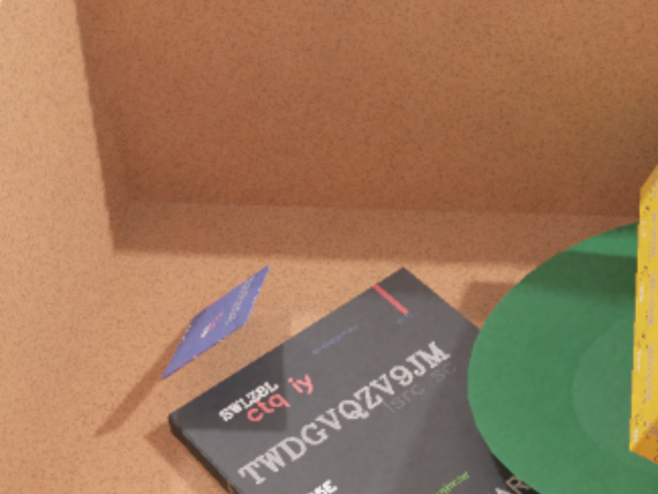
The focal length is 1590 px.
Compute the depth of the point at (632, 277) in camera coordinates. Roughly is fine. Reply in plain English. Seen from the camera, the point at (632, 277) lies at a depth of 0.84 m.
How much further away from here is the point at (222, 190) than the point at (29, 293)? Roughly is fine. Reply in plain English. From the viewpoint, the point at (222, 190) is farther than the point at (29, 293) by approximately 0.15 m.
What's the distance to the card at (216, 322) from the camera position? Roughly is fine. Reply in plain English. Measured from the camera, the card at (216, 322) is 0.82 m away.
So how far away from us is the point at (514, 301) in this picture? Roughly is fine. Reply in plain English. From the viewpoint of this photo, the point at (514, 301) is 0.83 m away.
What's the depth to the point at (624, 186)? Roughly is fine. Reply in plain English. The range from the camera to the point at (624, 186) is 0.89 m.
